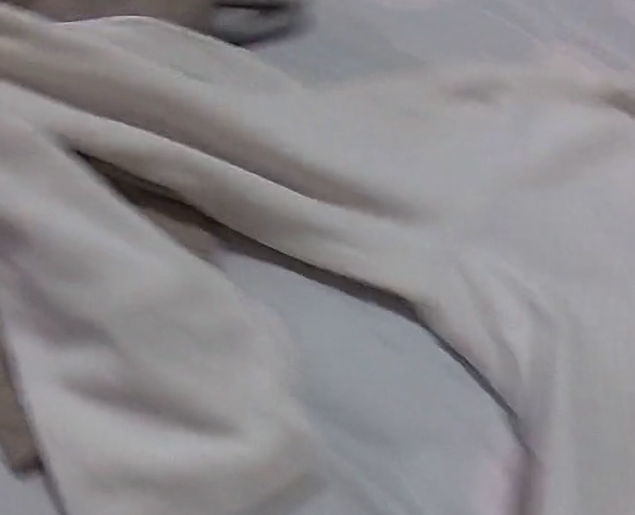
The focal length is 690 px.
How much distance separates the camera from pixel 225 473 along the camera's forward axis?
0.751 ft

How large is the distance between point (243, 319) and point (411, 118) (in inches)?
7.22

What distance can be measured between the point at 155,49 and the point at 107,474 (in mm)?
182

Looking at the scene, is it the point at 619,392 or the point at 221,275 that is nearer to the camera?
the point at 221,275

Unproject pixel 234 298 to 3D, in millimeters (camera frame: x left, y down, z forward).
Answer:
(31, 15, 257)

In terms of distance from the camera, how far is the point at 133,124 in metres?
0.28

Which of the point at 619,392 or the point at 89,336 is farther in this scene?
the point at 619,392

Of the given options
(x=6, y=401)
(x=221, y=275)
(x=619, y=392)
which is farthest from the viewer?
(x=619, y=392)

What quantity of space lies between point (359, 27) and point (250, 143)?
17.8 centimetres

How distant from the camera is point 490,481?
0.862 feet

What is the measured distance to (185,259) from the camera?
0.25m

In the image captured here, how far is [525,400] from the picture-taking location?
0.28 meters

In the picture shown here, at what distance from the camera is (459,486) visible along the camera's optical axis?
259mm

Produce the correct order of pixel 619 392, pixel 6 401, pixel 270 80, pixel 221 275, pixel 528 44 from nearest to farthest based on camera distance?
pixel 6 401, pixel 221 275, pixel 619 392, pixel 270 80, pixel 528 44

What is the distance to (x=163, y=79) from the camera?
282 millimetres

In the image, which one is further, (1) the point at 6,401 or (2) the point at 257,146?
(2) the point at 257,146

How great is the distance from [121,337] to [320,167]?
12.0cm

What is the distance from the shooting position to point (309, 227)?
29.5 centimetres

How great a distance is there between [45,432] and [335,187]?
0.16 metres

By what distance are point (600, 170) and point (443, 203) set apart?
12.9cm

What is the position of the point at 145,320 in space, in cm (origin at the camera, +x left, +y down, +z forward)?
(5.9, 2.1, 23.5)

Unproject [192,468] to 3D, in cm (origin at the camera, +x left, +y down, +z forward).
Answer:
(4.3, 7.2, 22.6)

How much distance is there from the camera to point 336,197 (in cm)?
30.6
